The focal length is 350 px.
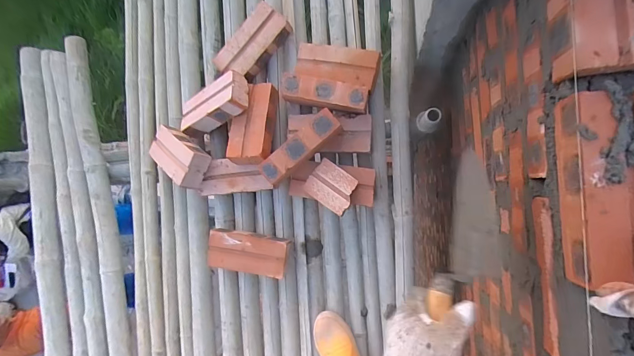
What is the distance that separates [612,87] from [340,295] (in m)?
0.713

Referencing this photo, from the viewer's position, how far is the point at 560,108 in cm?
38.8

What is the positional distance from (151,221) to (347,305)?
1.922 ft

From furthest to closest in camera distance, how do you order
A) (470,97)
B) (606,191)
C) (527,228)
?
1. (470,97)
2. (527,228)
3. (606,191)

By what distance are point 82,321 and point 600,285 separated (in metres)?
1.213

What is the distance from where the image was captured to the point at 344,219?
882 millimetres

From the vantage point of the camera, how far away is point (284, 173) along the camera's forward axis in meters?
0.754

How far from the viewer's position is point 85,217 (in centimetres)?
100.7

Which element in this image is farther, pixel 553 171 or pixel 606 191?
pixel 553 171

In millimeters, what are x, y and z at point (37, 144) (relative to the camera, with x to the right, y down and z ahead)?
(-802, -96, 993)

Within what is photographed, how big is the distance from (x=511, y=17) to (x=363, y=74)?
348mm

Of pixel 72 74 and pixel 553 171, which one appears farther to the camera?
pixel 72 74

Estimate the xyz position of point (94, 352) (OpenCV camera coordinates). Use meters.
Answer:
(-0.643, 0.504, 0.998)

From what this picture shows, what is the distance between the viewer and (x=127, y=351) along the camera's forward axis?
975mm

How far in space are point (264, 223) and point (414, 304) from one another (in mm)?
594

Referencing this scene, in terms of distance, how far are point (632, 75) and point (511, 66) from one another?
0.533ft

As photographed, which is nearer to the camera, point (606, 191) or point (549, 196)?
point (606, 191)

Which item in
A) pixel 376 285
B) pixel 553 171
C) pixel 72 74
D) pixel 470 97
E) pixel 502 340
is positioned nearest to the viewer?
pixel 553 171

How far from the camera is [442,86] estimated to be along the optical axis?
3.317 feet

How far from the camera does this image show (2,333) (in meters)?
1.753

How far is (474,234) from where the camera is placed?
16.56 inches

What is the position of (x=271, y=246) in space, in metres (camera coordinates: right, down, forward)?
(-0.112, 0.171, 0.856)

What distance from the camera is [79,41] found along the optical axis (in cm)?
102.4
